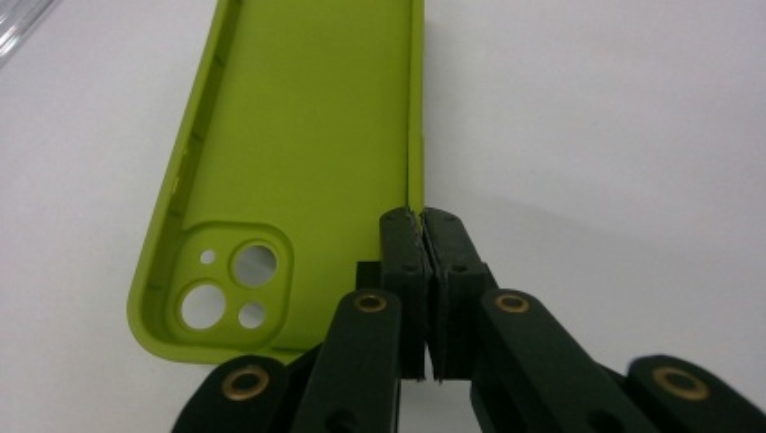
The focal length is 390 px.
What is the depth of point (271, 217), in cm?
11.0
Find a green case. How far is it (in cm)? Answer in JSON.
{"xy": [297, 157], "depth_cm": 12.0}
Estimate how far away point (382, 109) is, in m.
0.130
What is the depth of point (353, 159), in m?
0.120
